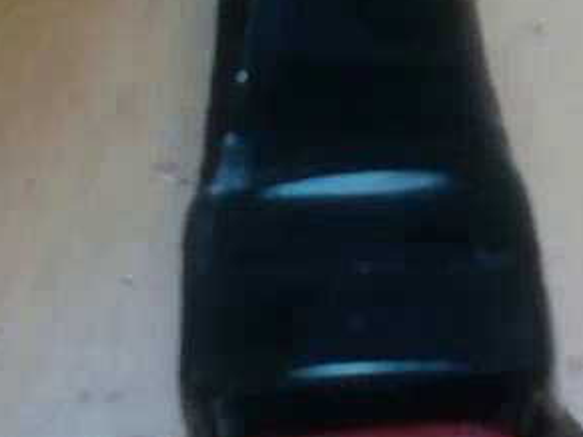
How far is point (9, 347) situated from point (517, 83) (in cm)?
10.8

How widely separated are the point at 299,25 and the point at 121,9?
165 mm

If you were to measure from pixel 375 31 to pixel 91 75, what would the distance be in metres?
0.16

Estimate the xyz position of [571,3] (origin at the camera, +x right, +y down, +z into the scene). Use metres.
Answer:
(0.056, -0.043, 0.240)

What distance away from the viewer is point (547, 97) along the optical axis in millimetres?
232

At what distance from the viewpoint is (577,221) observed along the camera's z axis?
221 millimetres

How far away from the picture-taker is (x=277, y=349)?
0.268ft

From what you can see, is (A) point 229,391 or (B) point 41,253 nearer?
(A) point 229,391

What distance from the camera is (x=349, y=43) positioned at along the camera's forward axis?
95 millimetres

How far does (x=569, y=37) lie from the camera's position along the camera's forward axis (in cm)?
23.7

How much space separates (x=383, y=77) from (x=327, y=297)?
0.064 feet

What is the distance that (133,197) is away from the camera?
0.23 m

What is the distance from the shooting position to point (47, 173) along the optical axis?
0.24 meters

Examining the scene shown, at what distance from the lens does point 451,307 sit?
0.279 ft

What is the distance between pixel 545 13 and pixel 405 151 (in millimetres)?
160

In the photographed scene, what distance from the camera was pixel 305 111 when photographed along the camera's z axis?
0.300ft

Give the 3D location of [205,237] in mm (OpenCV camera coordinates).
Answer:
(-6, 1, 86)

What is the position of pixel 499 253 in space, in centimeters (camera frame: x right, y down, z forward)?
(1.5, 0.3, 8.8)

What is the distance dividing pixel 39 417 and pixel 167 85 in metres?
0.07

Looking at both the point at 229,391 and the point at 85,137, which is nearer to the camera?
the point at 229,391
